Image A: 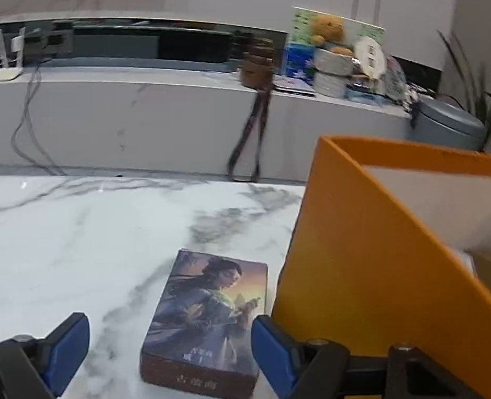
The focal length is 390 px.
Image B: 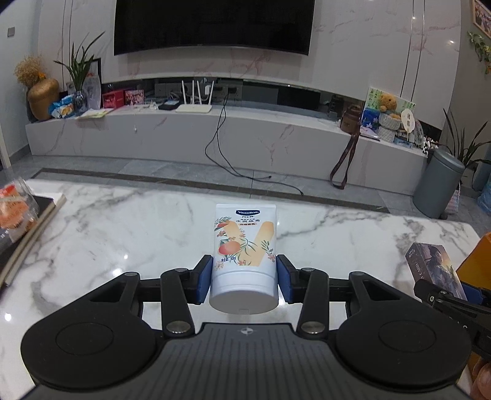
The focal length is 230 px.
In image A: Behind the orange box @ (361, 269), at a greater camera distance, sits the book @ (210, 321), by 50 millimetres.
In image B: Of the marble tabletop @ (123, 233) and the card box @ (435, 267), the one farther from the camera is the marble tabletop.
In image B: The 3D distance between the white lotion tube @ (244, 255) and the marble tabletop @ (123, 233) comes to 234 millimetres.
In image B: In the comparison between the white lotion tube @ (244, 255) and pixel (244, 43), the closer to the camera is the white lotion tube @ (244, 255).
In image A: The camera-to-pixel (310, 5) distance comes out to 1331 millimetres.
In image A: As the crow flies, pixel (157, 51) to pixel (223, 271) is 1301 millimetres.
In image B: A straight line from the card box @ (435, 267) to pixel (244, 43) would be 1283 millimetres long.
